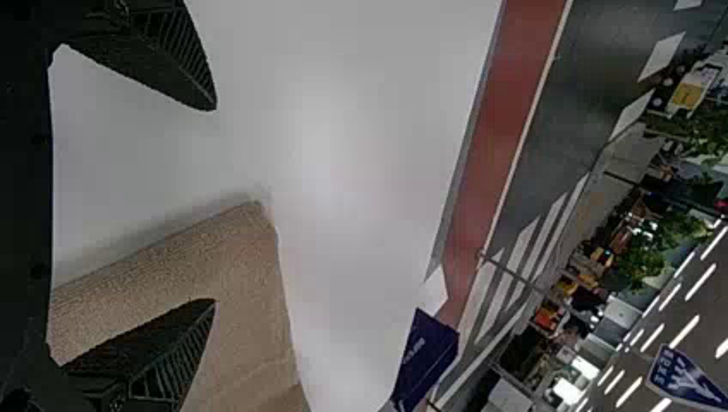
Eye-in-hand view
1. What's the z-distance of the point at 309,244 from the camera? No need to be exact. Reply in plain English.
Its depth is about 0.4 metres.
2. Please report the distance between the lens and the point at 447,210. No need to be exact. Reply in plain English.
Estimated at 2.6 metres.
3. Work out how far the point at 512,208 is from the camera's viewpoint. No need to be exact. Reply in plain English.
3.8 metres.
